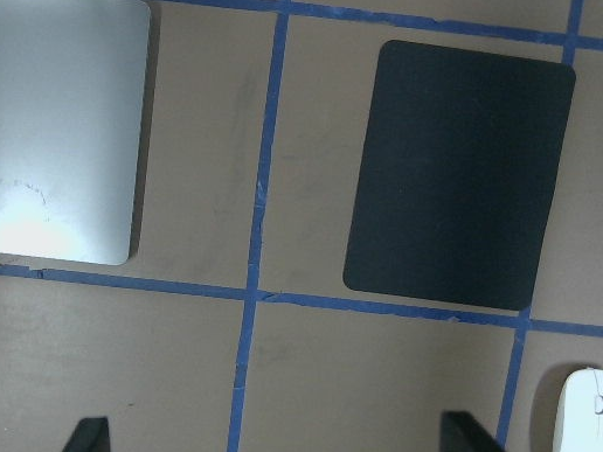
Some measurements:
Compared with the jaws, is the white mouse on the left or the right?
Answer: right
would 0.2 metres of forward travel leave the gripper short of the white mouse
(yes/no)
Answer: yes
